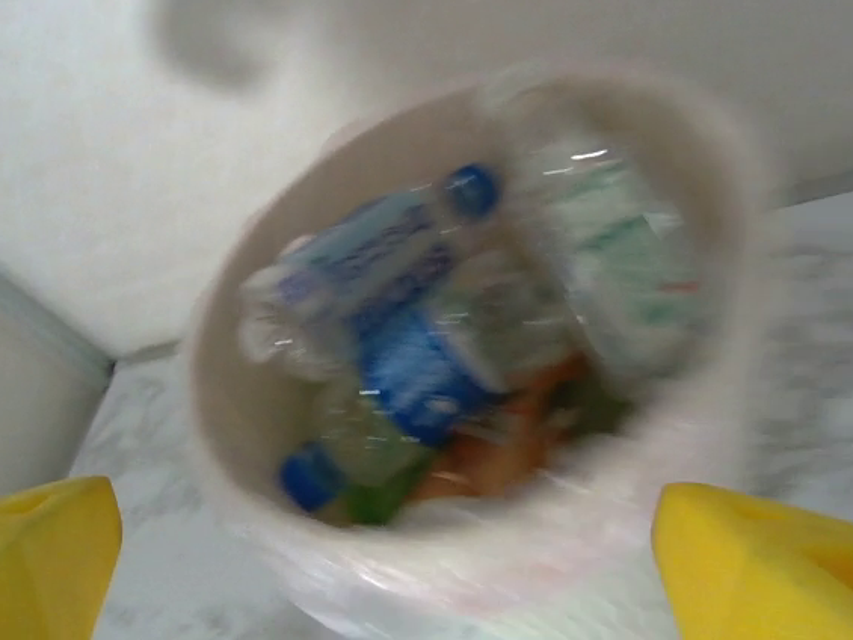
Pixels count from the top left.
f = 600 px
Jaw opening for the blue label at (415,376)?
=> Approx. 2 in
